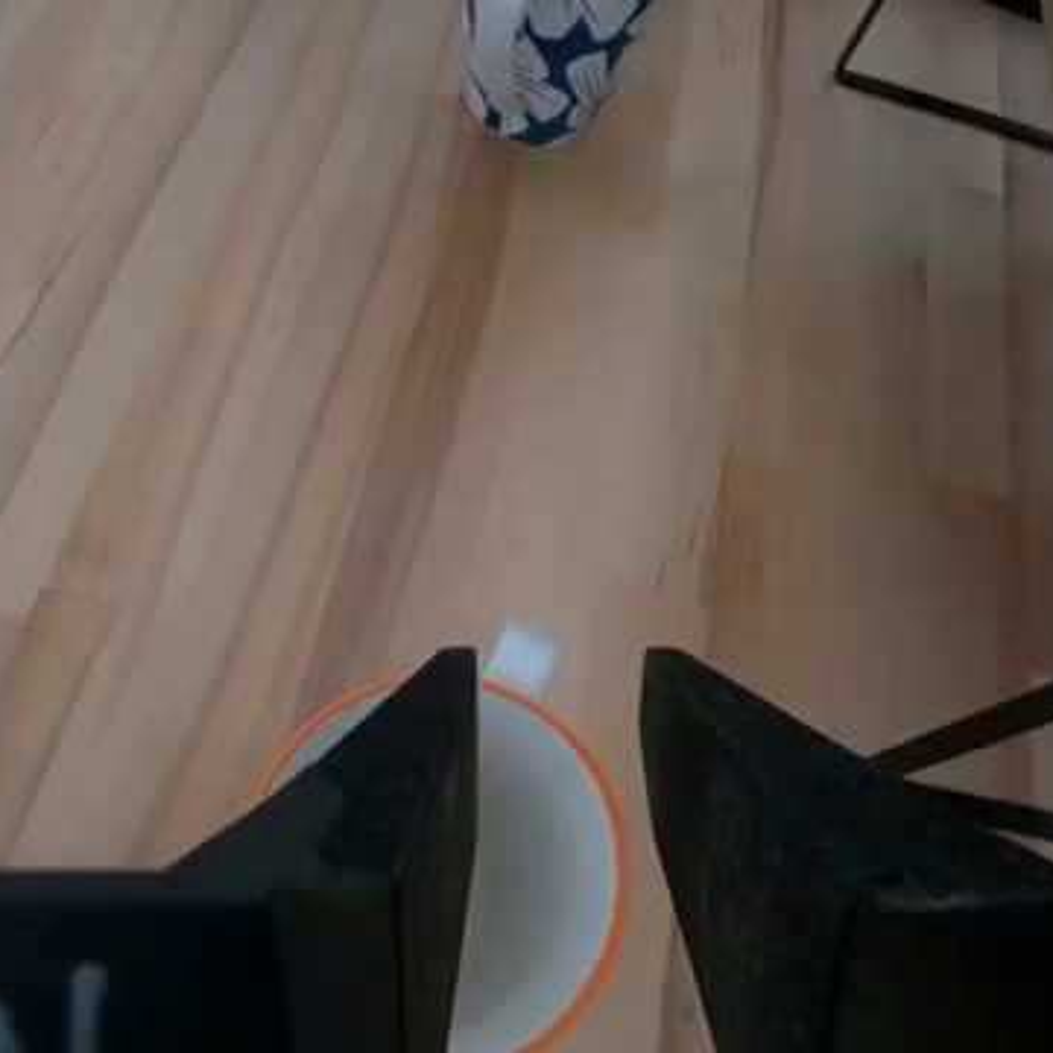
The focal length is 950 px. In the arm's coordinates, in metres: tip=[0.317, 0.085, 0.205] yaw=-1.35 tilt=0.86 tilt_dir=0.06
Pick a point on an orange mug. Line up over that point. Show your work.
Orange mug: at (527, 876)
Going straight down, the gripper lands at: (403, 922)
Gap right in the image ≈ 0.021 m
Gap up in the image ≈ 0.000 m
Image right, in the arm's axes = (cos(yaw), sin(yaw)) = (cos(-1.35), sin(-1.35)) = (0.219, -0.976)
Image up, in the arm's axes = (-sin(yaw), cos(yaw)) = (0.976, 0.219)
Move = gap right · image right + gap up · image up = 0.021 · (0.219, -0.976) + 0.000 · (0.976, 0.219) = (0.005, -0.020) m
New position = tip + move = (0.317, 0.085) + (0.005, -0.020) = (0.322, 0.065) m
Length of the move = √(0.005² + (-0.020)²) = 0.021 m
Lined up already (within 0.02 m)? 0.021 ≥ 0.02, so no
